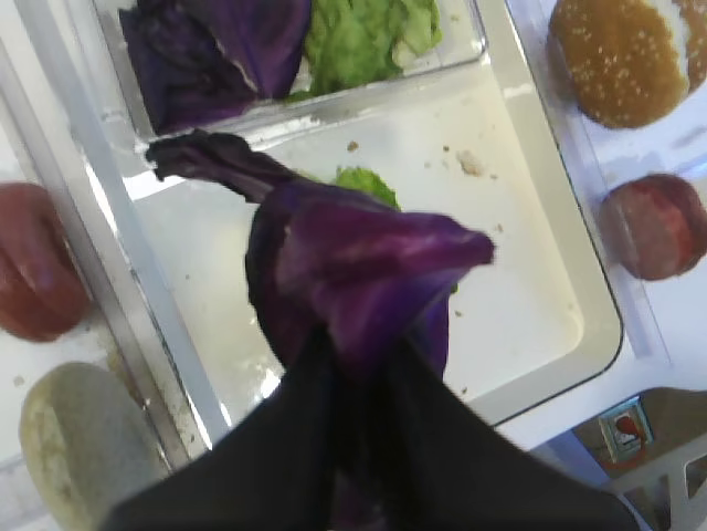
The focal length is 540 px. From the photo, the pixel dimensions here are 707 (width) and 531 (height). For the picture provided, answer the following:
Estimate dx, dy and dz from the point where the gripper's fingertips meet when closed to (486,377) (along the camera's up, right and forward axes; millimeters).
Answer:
(-59, 83, 225)

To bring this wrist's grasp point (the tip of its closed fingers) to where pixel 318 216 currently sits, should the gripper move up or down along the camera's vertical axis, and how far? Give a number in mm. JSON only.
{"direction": "up", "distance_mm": 33}

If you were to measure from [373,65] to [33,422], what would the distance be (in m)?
0.228

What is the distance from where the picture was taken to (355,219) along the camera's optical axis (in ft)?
0.361

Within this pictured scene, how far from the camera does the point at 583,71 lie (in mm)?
300

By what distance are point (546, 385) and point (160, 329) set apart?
9.21 inches

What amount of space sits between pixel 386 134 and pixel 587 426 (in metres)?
0.239

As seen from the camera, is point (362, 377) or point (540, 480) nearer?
point (540, 480)

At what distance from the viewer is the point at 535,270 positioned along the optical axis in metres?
0.350

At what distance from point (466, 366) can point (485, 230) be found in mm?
87

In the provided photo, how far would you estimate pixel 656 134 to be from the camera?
363 mm

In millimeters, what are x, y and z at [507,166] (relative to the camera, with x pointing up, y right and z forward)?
(47, 97, 344)

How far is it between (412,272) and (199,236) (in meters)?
0.232

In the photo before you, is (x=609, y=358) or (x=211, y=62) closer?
(x=211, y=62)

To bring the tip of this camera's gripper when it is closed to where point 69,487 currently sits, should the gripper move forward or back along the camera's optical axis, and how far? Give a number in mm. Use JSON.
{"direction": "forward", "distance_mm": 96}

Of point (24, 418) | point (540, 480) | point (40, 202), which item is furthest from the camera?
point (40, 202)

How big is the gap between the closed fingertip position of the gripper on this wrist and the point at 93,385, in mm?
185

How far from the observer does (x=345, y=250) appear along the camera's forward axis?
4.19 inches

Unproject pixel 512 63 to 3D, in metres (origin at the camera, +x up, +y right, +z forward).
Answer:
(0.110, 0.098, 0.340)

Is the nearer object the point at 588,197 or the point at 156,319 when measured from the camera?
the point at 156,319

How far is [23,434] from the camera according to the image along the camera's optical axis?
0.224 meters

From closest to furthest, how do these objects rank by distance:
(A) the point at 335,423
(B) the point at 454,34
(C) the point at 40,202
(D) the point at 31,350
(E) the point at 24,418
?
(A) the point at 335,423 → (E) the point at 24,418 → (C) the point at 40,202 → (D) the point at 31,350 → (B) the point at 454,34

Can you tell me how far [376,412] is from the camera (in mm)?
105

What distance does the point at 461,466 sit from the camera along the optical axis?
65mm

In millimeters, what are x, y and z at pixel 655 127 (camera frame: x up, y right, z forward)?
(75, 200, 362)

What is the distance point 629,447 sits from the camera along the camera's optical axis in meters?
0.421

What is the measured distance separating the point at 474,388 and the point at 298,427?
11.37 inches
